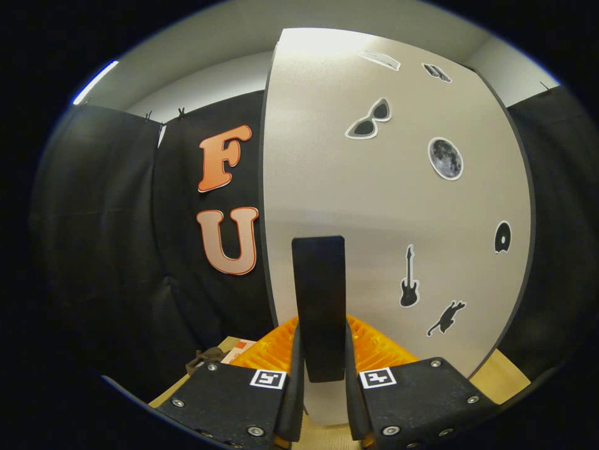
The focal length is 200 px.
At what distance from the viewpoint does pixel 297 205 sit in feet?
0.519

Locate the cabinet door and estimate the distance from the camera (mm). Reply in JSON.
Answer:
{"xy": [391, 206], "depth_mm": 156}

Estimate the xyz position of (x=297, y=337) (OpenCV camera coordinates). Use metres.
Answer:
(-0.003, 0.078, 0.107)

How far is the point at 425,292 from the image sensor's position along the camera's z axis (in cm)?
15.8

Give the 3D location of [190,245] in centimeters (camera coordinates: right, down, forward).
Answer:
(-52.2, 10.3, 87.3)

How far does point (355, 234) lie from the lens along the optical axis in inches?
6.22

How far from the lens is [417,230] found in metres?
0.156

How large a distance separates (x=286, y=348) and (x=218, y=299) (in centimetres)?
91.0

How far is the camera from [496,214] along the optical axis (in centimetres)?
14.7

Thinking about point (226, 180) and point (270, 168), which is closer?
point (270, 168)

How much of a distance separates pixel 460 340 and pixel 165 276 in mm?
1137

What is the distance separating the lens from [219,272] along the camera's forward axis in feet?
2.786

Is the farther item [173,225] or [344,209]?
[173,225]

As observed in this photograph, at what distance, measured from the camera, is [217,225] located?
0.843 metres

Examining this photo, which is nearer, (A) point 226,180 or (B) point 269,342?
(B) point 269,342

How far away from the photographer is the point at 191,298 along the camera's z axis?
33.92 inches

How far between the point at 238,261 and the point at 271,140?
746 millimetres

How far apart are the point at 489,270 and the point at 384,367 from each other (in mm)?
195
